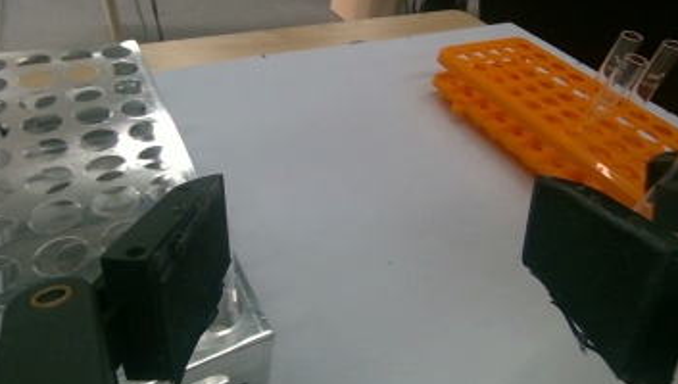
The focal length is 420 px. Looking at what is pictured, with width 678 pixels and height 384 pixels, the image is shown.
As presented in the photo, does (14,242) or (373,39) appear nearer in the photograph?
(14,242)

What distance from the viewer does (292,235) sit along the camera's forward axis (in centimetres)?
27.9

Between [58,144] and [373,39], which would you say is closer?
[58,144]

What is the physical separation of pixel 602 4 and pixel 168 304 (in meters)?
1.28

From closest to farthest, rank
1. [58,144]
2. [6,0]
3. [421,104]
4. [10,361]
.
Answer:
[10,361]
[58,144]
[421,104]
[6,0]

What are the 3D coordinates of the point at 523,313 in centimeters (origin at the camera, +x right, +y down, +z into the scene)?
(11.5, 7.6, 25.9)

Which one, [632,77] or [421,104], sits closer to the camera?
[632,77]

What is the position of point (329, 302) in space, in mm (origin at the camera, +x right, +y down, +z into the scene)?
(-6, 65, 247)

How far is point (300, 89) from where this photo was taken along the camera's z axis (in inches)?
16.13

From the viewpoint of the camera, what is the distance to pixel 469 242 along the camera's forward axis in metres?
0.30

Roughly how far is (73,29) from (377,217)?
203.8 centimetres

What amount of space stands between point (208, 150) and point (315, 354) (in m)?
0.18

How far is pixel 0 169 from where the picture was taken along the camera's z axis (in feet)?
0.62

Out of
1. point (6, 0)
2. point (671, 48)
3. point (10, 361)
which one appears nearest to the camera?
point (10, 361)

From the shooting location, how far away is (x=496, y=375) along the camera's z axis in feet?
0.75

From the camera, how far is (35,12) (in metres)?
1.86

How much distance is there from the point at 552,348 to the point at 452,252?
0.268ft

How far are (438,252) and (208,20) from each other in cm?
200.6

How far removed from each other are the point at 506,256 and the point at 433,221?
2.17 inches

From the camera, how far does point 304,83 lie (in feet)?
1.37

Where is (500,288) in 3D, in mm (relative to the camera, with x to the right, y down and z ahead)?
(105, 63, 271)

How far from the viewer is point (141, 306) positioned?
0.07 m

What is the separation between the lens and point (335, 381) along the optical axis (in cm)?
21.4
